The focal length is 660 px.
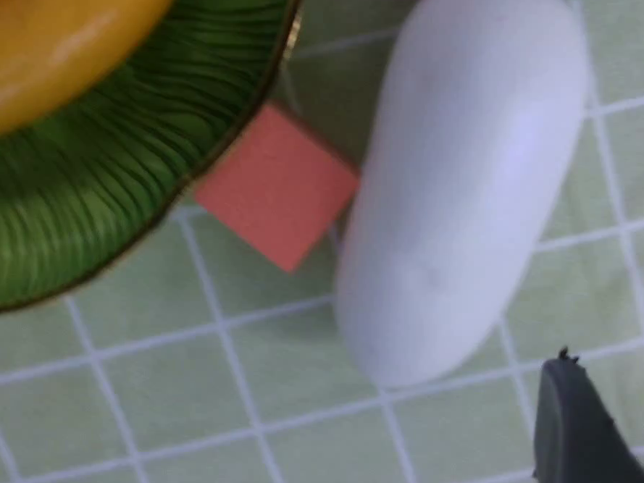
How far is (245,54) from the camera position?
19.4 cm

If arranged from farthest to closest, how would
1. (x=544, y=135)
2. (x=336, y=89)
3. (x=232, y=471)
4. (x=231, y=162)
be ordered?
(x=232, y=471) → (x=336, y=89) → (x=231, y=162) → (x=544, y=135)

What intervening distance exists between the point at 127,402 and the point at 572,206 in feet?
0.572

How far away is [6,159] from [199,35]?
0.248ft

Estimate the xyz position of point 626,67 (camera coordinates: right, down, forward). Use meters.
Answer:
(0.099, -0.057, 0.211)

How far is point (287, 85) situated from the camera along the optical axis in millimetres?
219

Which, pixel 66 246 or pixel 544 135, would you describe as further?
pixel 66 246

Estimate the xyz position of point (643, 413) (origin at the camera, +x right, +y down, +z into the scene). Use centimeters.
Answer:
(11.5, 6.2, 22.9)

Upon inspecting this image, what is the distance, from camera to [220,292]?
0.773 ft

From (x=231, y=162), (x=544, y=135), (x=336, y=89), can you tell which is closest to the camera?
(x=544, y=135)

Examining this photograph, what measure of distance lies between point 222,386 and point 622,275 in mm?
147

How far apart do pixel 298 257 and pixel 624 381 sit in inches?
5.00

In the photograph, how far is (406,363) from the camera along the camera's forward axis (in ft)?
0.610

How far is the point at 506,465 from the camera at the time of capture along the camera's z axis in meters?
0.237

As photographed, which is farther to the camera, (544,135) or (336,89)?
(336,89)

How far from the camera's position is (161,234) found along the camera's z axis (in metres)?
0.234

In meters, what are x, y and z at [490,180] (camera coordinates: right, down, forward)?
(0.042, -0.015, 0.161)

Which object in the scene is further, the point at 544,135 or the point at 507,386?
the point at 507,386

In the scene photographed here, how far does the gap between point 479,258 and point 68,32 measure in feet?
0.420

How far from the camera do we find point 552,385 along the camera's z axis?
0.317 ft

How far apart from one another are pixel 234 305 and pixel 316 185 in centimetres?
6.7

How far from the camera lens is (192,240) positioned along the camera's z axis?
23.2 cm

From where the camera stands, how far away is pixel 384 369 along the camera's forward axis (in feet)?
0.615
